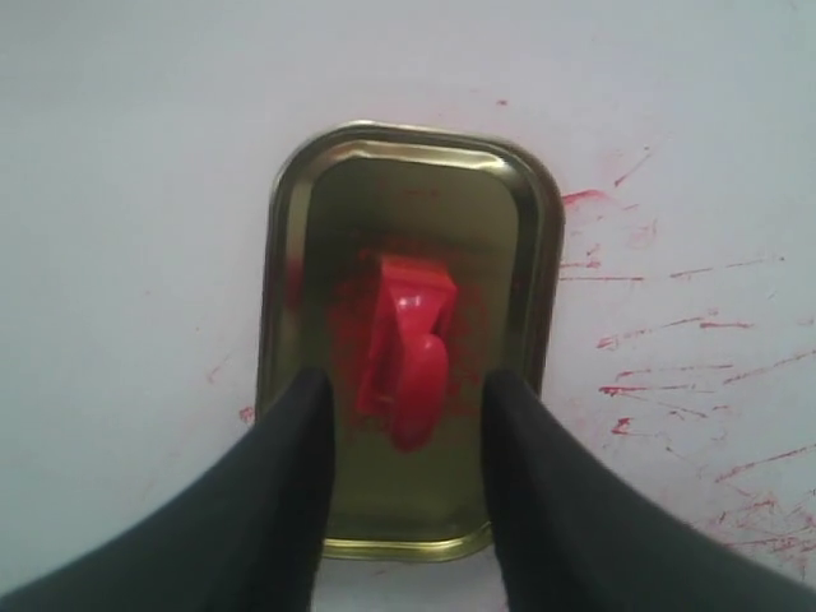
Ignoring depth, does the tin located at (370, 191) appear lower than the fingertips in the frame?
no
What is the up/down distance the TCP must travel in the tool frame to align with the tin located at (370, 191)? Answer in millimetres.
up by 33
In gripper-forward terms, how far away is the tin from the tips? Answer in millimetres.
84
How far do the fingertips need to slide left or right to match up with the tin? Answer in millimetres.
left by 11
